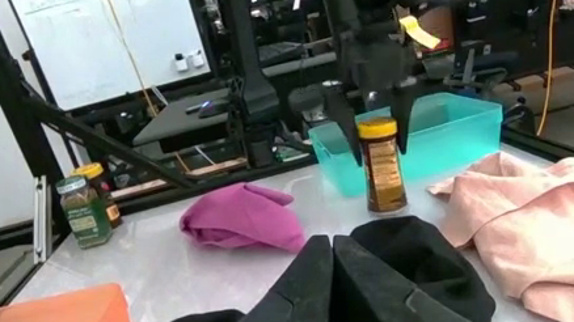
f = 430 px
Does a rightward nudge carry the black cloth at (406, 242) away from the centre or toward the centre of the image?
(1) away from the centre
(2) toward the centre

(1)

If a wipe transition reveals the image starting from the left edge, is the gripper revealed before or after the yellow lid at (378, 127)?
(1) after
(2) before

(2)

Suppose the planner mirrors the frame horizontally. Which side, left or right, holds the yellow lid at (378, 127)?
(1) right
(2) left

(2)

